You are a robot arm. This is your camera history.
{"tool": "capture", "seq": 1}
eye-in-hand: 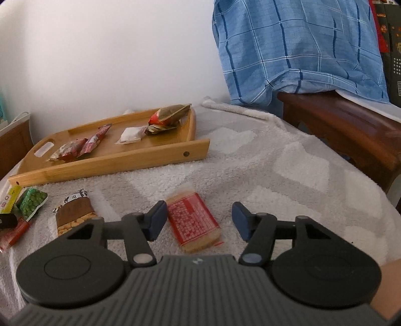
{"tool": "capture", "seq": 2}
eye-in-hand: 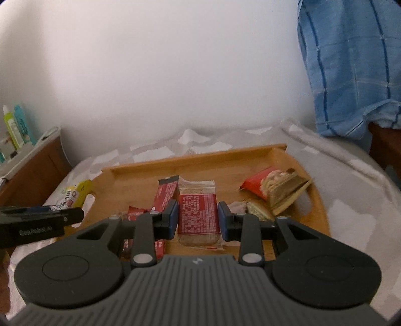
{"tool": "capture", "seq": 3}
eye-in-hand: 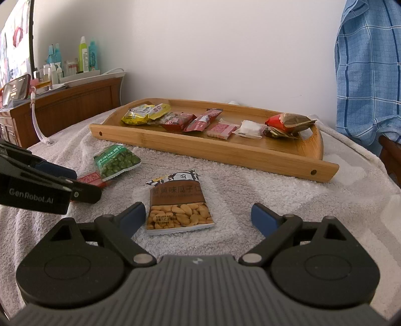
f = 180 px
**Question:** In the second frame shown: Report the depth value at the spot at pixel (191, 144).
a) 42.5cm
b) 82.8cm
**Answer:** a)

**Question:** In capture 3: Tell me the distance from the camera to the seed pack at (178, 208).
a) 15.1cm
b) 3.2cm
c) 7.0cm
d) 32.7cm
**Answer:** a)

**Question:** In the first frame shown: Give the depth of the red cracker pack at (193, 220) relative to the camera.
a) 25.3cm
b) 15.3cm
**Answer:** b)

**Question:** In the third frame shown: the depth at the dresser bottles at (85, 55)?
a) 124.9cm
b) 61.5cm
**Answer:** b)

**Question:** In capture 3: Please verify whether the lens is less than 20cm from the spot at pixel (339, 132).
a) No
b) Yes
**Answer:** a)

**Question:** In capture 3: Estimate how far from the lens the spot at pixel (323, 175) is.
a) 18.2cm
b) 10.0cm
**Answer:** a)

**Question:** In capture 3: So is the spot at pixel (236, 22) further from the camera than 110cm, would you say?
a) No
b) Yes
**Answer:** a)

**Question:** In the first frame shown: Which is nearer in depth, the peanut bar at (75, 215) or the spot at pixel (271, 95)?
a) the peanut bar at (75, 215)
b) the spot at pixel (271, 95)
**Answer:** a)

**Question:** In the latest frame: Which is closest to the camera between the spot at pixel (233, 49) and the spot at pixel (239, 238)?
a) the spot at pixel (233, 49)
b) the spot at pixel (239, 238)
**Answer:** b)

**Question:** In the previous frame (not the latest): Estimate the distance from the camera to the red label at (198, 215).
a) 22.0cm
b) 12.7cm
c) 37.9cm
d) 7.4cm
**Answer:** b)

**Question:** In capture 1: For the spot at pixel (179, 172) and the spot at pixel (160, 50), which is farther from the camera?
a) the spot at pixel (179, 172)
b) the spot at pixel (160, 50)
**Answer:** b)

